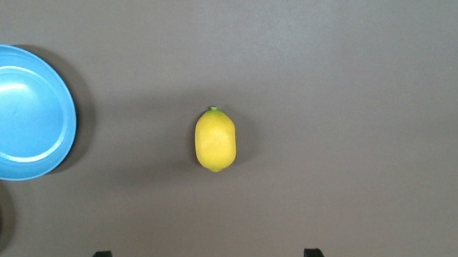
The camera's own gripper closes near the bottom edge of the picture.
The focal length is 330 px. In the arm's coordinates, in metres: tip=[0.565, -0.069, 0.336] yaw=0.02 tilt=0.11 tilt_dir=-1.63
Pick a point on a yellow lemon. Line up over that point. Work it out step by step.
Yellow lemon: at (214, 141)
Where the gripper would land: (221, 134)
Error right in the picture ≈ -0.010 m
Error up in the picture ≈ -0.009 m
Picture right, in the arm's axes = (cos(yaw), sin(yaw)) = (cos(0.02), sin(0.02)) = (1.000, 0.020)
Picture up, in the arm's axes = (-sin(yaw), cos(yaw)) = (-0.020, 1.000)
Move = error right · picture right + error up · picture up = -0.010 · (1.000, 0.020) + (-0.009) · (-0.020, 1.000) = (-0.010, -0.009) m
New position = tip + move = (0.565, -0.069) + (-0.010, -0.009) = (0.555, -0.078) m
Length of the move = √((-0.010)² + (-0.009)²) = 0.013 m
Lined up already (within 0.02 m)? 0.013 < 0.02, so yes
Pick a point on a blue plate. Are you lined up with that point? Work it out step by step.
Blue plate: at (16, 111)
Where the gripper would land: (221, 134)
Error right in the picture ≈ -0.306 m
Error up in the picture ≈ 0.029 m
Picture right, in the arm's axes = (cos(yaw), sin(yaw)) = (cos(0.02), sin(0.02)) = (1.000, 0.020)
Picture up, in the arm's axes = (-sin(yaw), cos(yaw)) = (-0.020, 1.000)
Move = error right · picture right + error up · picture up = -0.306 · (1.000, 0.020) + 0.029 · (-0.020, 1.000) = (-0.307, 0.023) m
New position = tip + move = (0.565, -0.069) + (-0.307, 0.023) = (0.258, -0.046) m
Length of the move = √((-0.307)² + 0.023²) = 0.308 m
Lined up (within 0.02 m)? 0.308 ≥ 0.02, so no
